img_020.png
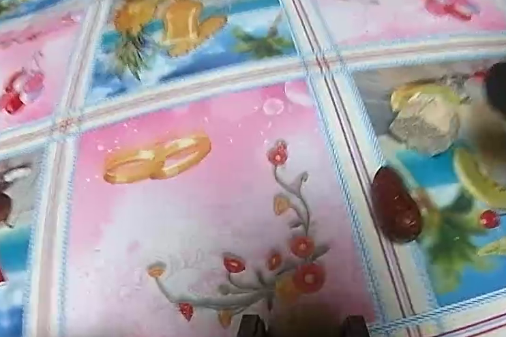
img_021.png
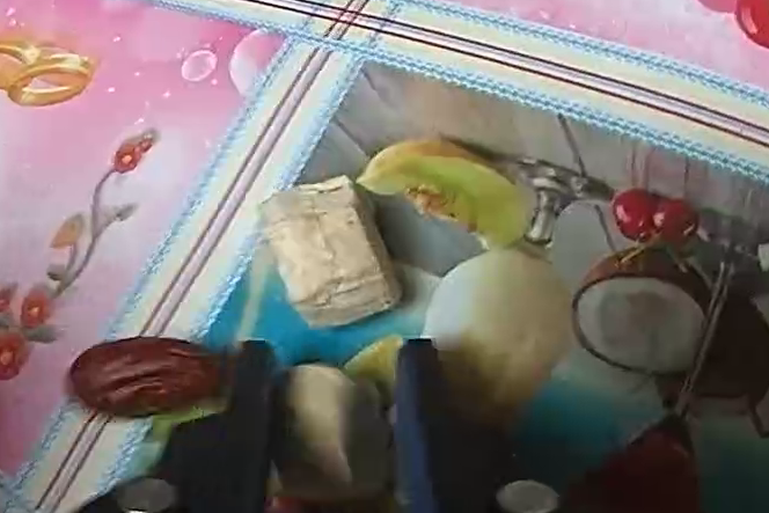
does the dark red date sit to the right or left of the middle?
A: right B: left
B

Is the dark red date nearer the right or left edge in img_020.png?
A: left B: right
B

